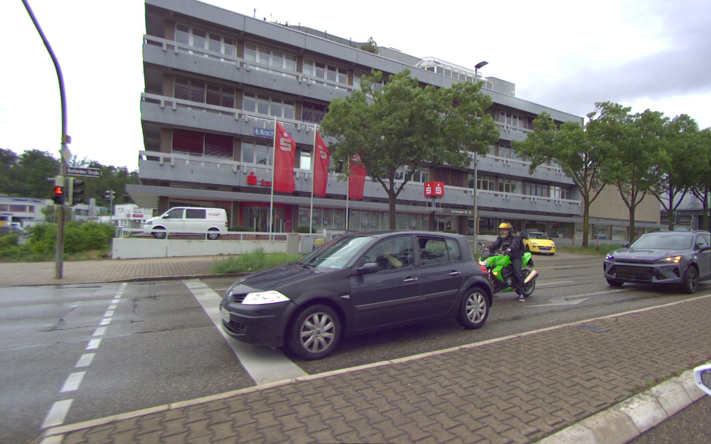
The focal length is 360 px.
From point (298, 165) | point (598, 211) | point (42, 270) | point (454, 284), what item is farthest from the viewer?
point (598, 211)

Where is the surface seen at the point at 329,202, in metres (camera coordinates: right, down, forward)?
(-2.55, -1.87, 32.52)

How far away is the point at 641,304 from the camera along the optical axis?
7168mm

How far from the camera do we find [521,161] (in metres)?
45.9

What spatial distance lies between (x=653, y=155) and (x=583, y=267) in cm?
1604

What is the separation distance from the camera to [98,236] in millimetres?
18528

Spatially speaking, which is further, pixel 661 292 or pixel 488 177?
pixel 488 177

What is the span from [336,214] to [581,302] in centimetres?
2762

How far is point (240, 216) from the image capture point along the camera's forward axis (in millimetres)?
29897

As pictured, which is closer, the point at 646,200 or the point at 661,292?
the point at 661,292

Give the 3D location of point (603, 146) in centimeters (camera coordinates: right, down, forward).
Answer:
(1716, -527, 2547)

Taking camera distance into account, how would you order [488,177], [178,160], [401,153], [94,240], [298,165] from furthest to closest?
[488,177], [298,165], [178,160], [94,240], [401,153]

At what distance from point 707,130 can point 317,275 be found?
121ft

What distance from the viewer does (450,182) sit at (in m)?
40.1

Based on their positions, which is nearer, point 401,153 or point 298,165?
point 401,153

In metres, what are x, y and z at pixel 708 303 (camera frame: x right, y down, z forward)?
(6.41, 1.38, 6.67)

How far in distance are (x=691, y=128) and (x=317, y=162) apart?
1172 inches

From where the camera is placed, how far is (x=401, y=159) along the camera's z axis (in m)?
19.0

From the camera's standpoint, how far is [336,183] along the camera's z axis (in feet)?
105

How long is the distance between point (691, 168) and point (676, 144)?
2.85m

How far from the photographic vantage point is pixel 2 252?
18.0 meters

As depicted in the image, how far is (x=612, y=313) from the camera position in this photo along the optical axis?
592 cm

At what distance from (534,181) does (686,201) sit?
42.0 metres
